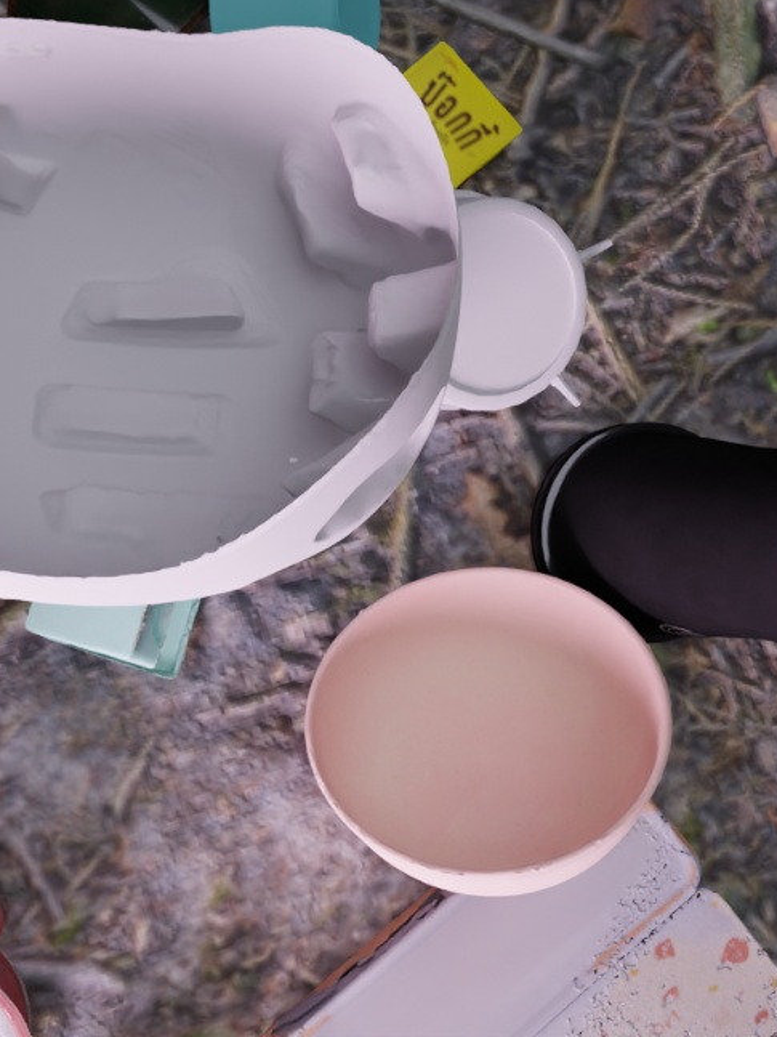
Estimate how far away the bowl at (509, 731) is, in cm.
64.8
